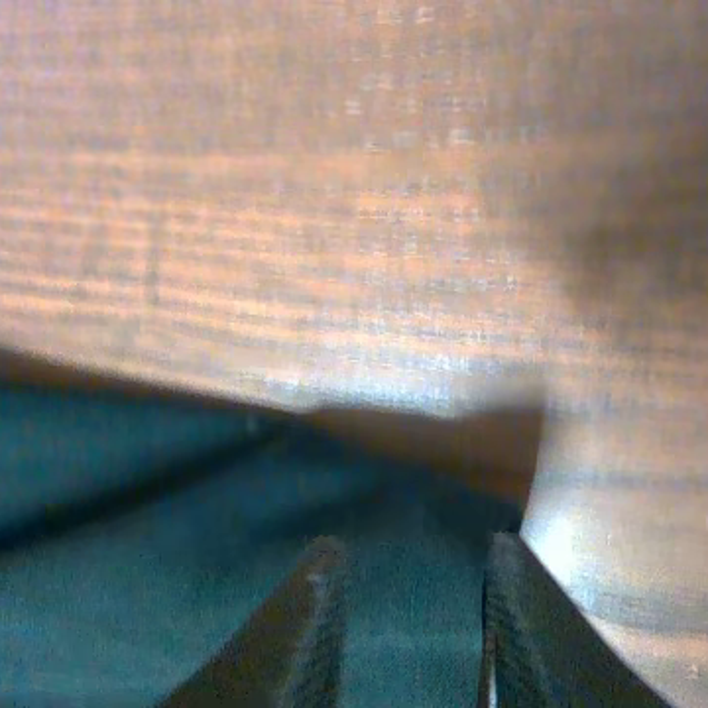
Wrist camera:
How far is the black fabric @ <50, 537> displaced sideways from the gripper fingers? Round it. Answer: About 12 cm left.
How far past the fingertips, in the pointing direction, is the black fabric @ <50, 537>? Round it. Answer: 9 cm ahead.
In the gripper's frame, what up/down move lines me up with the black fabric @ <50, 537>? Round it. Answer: Move the gripper 7 cm down.
